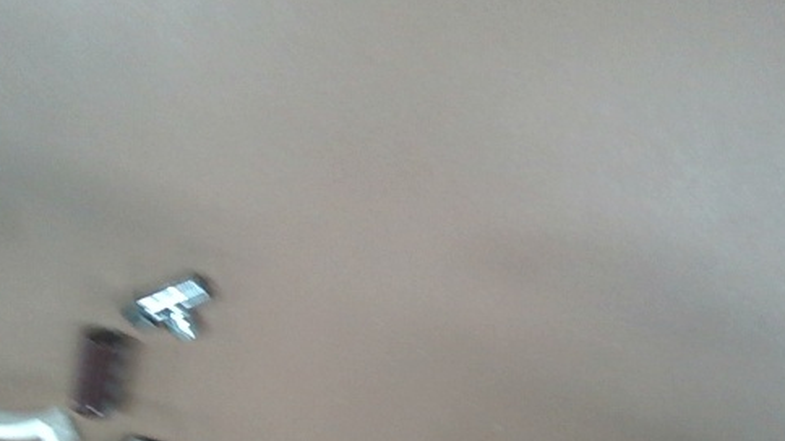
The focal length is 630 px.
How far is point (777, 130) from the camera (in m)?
0.428
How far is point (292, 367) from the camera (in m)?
0.474
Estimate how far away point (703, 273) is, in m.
0.458
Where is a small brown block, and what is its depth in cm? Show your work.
Pixel: (99, 370)
Edges: (96, 417), (109, 329)
Size in the image = sqrt((109 - 96)^2 + (417 - 329)^2) = 89 px
True size: about 6.6 cm
Depth = focal length * true size / size in the image = 630 * 6.6 / 89 = 46.7 cm
